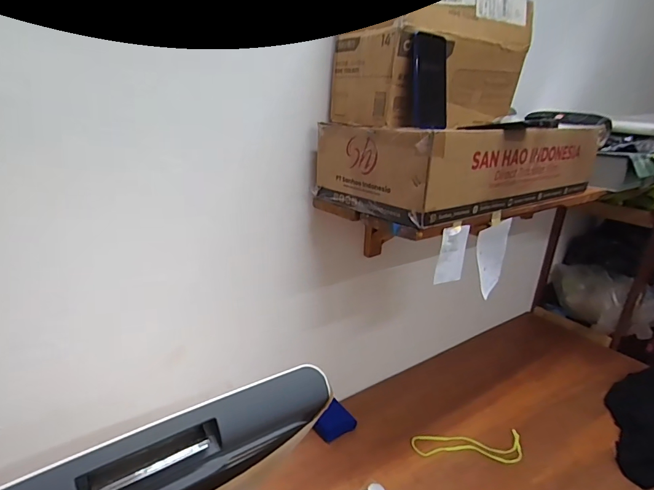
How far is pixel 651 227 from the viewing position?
1.43m

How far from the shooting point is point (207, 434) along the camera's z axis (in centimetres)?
41.1

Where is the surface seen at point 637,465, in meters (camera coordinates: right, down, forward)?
(0.811, 0.579, 1.087)

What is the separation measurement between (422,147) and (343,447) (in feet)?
2.62

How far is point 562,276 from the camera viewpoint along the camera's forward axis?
1705mm

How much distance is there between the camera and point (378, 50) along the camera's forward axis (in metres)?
0.70

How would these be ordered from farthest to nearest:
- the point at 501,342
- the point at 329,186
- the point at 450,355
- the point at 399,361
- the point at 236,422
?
the point at 501,342, the point at 450,355, the point at 399,361, the point at 329,186, the point at 236,422

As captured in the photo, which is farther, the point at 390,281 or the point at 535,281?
the point at 535,281

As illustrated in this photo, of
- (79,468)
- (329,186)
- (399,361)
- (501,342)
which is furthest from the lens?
(501,342)

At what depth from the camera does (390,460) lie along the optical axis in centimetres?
101.3

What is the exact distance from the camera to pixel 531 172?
820 millimetres

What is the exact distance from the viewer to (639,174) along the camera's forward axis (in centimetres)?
105.4

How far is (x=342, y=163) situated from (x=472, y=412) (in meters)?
0.91

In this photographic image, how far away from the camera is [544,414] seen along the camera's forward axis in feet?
3.93

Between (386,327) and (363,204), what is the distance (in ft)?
2.13

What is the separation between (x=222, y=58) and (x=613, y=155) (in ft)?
3.35

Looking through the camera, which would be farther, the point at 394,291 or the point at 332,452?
the point at 394,291

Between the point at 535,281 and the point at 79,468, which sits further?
the point at 535,281

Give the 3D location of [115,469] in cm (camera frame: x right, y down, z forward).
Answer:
(-20.5, 21.7, 36.8)

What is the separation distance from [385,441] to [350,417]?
110mm

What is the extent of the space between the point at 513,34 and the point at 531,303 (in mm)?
1271

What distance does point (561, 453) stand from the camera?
1.08 metres

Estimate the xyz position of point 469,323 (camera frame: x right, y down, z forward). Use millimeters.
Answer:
(542, 301, 1561)
